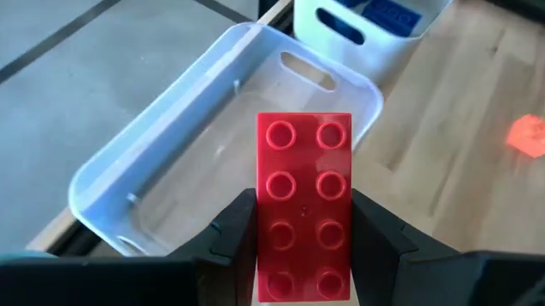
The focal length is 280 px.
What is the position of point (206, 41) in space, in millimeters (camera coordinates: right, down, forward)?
(-348, -586, 1470)

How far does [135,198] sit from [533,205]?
0.371 metres

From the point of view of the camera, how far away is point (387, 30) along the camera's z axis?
319mm

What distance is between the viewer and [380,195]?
26.1 centimetres

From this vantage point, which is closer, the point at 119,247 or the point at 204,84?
the point at 119,247

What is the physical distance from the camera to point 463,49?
1.147ft

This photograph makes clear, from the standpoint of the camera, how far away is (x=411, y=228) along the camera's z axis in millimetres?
73

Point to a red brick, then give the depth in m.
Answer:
(305,205), 0.090 m

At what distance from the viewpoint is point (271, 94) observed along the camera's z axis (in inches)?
11.80

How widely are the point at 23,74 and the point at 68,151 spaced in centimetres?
50.4

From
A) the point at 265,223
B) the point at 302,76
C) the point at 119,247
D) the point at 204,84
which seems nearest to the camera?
the point at 265,223

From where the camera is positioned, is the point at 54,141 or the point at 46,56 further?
the point at 46,56

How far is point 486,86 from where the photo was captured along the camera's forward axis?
0.326 m

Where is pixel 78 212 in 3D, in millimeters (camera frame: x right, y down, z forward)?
(-113, 35, 162)

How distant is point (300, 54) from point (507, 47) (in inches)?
12.21

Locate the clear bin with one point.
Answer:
[170,162]

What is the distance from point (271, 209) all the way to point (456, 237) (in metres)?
0.238

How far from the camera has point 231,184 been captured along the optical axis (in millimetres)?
255

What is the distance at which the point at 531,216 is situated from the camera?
26.1cm
